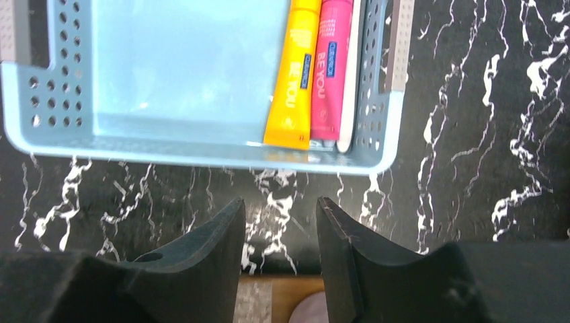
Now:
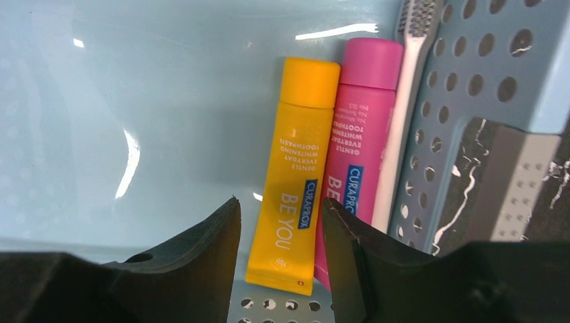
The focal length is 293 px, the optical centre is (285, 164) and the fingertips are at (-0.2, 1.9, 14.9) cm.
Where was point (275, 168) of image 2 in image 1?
[287, 47]
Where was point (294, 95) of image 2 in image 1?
[298, 2]
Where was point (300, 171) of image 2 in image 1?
[301, 47]
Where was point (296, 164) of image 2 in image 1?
[299, 43]
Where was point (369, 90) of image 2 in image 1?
[338, 1]
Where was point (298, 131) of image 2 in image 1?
[300, 24]
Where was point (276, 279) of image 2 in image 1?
[285, 138]
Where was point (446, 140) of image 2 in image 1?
[378, 22]
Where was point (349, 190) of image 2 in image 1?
[330, 57]
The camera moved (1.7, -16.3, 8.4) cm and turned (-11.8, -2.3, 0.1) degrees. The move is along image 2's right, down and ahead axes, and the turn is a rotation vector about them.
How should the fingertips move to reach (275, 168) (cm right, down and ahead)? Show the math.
Same point in image 1: (287, 47)
Lens distortion: small
Without the rotation = (287, 47) rotated by (11.8, 2.3, -0.1) degrees = (299, -31)
Disparity in y = -31 - 168 = -199 px
Pixels from centre = -31 - 164 = -195 px
Depth = (focal length × move down - pixels from centre × move ahead) / disparity = (293 × (-16.3) - (-195) × 8.4) / (-199) = (-4775.9 - (-1638)) / (-199) = -3137.9 / (-199) = 15.8 cm
Right of the camera = (x - centre x) × depth / focal length = (275 - 285) × 15.8 / 293 = -0.5 cm
Down from the camera = (y - centre y) × depth / focal length = (168 - 164) × 15.8 / 293 = 0.2 cm
From the fingertips = (right, down, depth) - fingertips = (-0.5, 0.2, 15.8) - (-0.2, 1.9, 14.9) = (-0.3, -1.7, 0.9) cm
Would the fingertips close on that exact spot? no
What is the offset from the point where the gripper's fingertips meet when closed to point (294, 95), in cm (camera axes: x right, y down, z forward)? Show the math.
Same point in image 1: (298, 2)
Lens distortion: small
Without the rotation = (298, 2) rotated by (11.8, 2.3, -0.1) degrees = (312, -89)
Disparity in y = -89 - 95 = -184 px
Pixels from centre = -89 - 164 = -253 px
Depth = (focal length × move down - pixels from centre × move ahead) / disparity = (293 × (-16.3) - (-253) × 8.4) / (-184) = (-4775.9 - (-2125.2)) / (-184) = -2650.7 / (-184) = 14.4 cm
Right of the camera = (x - centre x) × depth / focal length = (294 - 285) × 14.4 / 293 = 0.4 cm
Down from the camera = (y - centre y) × depth / focal length = (95 - 164) × 14.4 / 293 = -3.4 cm
From the fingertips = (right, down, depth) - fingertips = (0.4, -3.4, 14.4) - (-0.2, 1.9, 14.9) = (0.6, -5.3, -0.5) cm
Would the fingertips close on that exact spot? no
